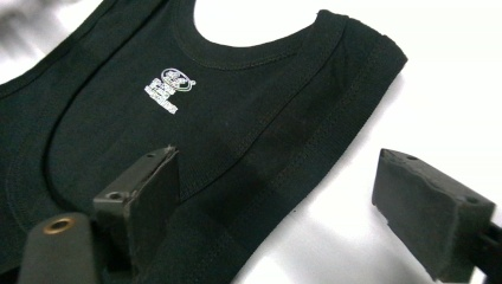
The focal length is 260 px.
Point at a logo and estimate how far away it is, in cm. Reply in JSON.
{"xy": [173, 82], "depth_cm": 15.1}
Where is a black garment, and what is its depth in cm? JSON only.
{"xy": [277, 104], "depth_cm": 12.8}
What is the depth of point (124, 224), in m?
0.061
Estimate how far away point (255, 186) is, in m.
0.116
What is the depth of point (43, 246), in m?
0.052
